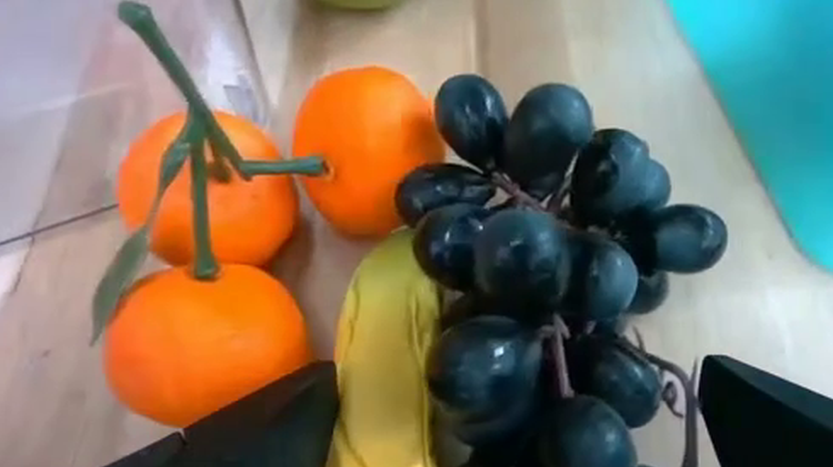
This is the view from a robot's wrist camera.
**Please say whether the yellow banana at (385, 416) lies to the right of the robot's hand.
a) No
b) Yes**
a

